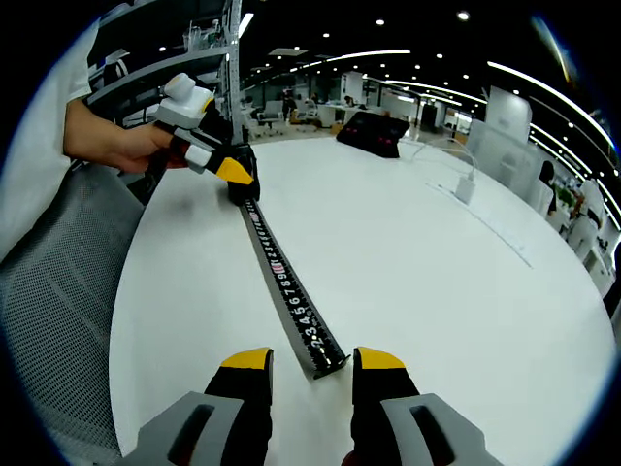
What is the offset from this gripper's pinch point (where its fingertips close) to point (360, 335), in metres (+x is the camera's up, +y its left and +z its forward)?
(-0.008, -0.033, 0.024)

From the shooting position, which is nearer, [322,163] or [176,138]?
[176,138]

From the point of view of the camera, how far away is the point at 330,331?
13.9 cm

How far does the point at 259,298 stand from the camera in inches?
6.80

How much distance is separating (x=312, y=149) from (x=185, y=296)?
0.538m

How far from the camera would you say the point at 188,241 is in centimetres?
23.1

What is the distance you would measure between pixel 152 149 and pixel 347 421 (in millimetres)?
363

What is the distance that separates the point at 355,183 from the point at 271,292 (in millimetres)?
279

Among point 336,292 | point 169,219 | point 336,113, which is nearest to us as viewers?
point 336,292

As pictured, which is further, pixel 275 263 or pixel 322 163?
pixel 322 163

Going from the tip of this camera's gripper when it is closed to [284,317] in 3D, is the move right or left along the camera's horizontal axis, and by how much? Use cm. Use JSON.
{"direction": "left", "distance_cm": 2.7}

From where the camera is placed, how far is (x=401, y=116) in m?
4.463

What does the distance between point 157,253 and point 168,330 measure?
124mm

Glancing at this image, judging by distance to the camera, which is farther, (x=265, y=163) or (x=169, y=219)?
(x=265, y=163)

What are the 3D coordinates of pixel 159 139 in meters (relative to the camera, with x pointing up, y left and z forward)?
(0.144, 0.207, 0.190)

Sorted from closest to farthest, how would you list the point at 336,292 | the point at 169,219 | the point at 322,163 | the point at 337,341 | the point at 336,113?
the point at 337,341 < the point at 336,292 < the point at 169,219 < the point at 322,163 < the point at 336,113

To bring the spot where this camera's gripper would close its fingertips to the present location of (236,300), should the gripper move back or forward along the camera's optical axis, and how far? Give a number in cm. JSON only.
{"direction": "forward", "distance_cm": 4.4}

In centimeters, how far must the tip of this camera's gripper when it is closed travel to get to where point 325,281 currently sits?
7.3

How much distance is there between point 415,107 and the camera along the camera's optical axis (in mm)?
4142

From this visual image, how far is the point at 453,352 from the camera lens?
0.127 metres

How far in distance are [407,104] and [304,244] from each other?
20.169ft

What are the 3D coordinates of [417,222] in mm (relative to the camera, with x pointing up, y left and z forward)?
(35, -154, 275)

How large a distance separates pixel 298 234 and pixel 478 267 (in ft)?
0.795

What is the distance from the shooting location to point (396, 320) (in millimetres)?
158

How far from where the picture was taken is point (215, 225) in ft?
0.840

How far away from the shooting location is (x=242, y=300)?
17.0cm

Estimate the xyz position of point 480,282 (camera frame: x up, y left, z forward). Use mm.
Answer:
(-44, -202, 186)
